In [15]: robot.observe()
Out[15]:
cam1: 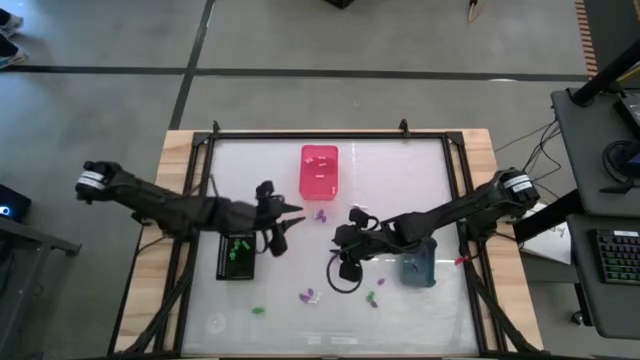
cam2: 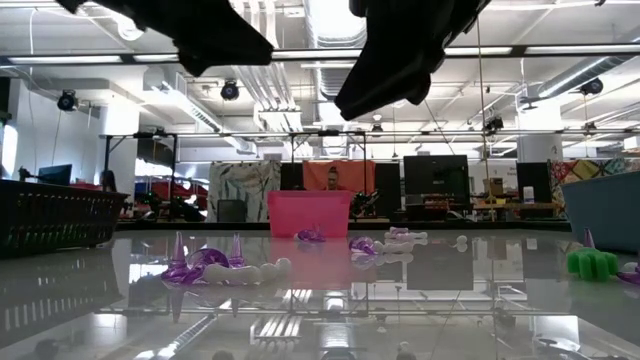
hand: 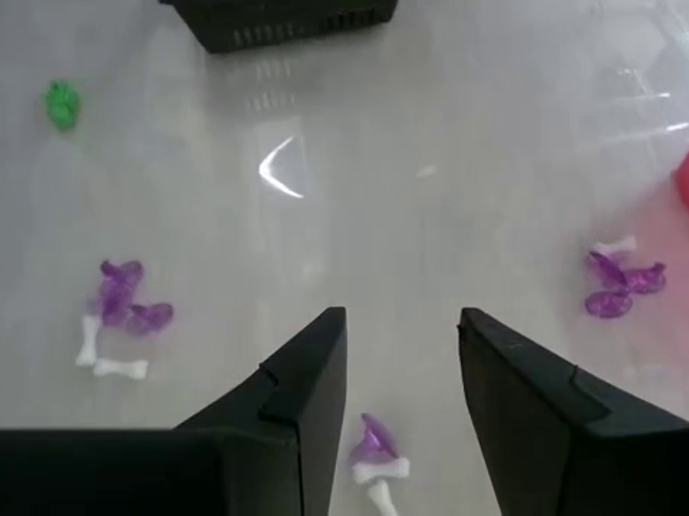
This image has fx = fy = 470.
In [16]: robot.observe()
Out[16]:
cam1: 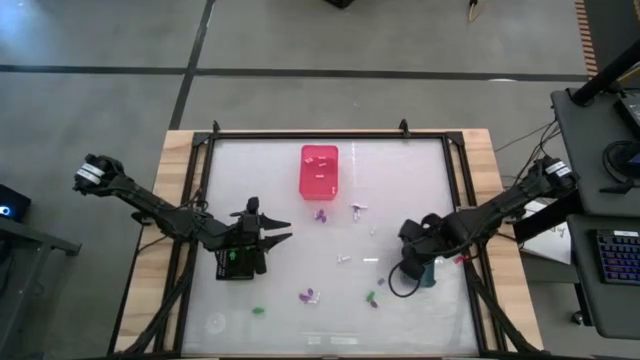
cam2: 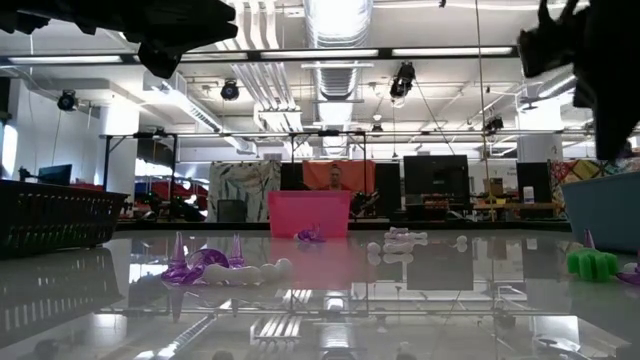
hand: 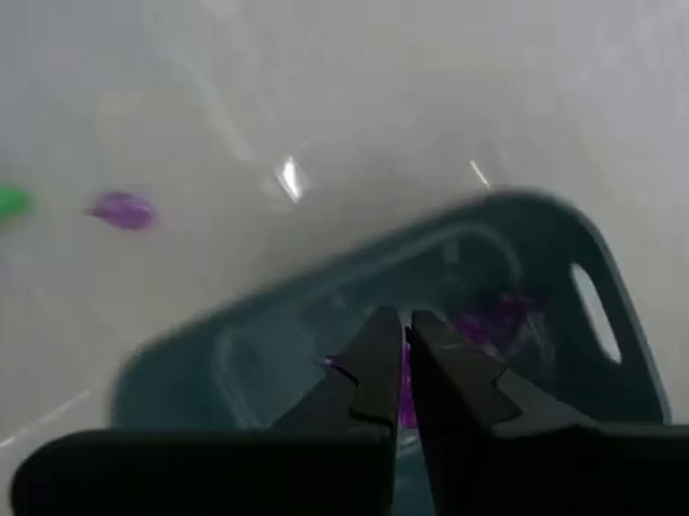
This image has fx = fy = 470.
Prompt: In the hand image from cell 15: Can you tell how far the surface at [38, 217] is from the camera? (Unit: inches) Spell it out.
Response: Eleven inches.

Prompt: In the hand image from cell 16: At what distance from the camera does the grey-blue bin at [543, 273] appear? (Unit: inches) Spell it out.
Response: Seven inches.

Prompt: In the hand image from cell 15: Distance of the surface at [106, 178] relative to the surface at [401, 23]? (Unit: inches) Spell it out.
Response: Nine inches.

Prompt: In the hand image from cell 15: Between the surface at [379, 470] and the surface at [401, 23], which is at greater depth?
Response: The surface at [401, 23].

